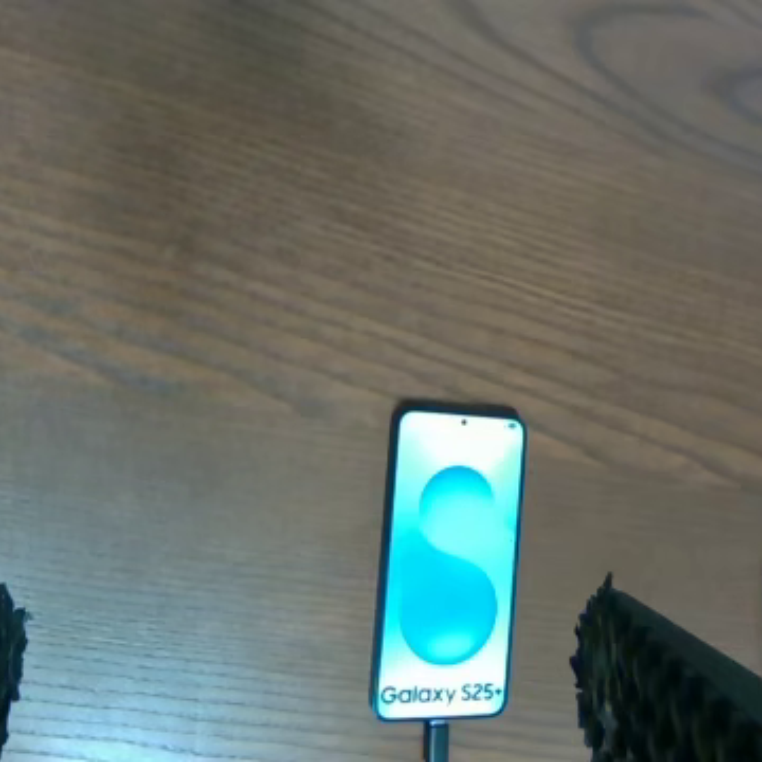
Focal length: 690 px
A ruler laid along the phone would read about 15.9 centimetres.
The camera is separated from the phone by 35.4 centimetres.
